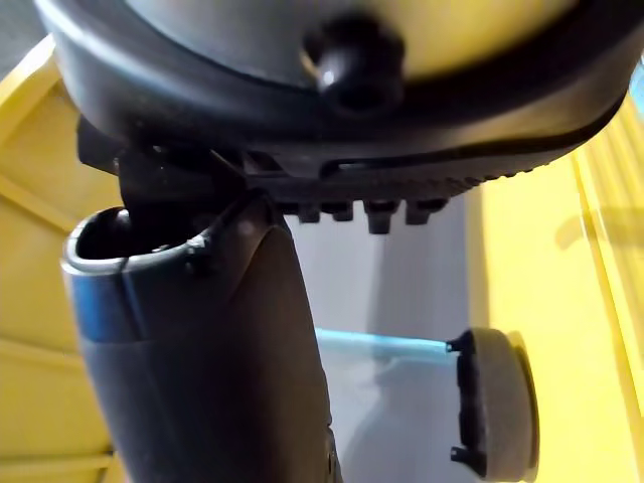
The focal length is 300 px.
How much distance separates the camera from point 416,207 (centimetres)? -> about 9.0 centimetres
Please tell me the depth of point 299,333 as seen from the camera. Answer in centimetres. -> about 7.7 centimetres
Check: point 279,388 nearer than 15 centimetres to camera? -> yes
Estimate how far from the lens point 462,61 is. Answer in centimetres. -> about 4.9 centimetres
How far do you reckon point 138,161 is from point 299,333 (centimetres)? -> about 5.4 centimetres
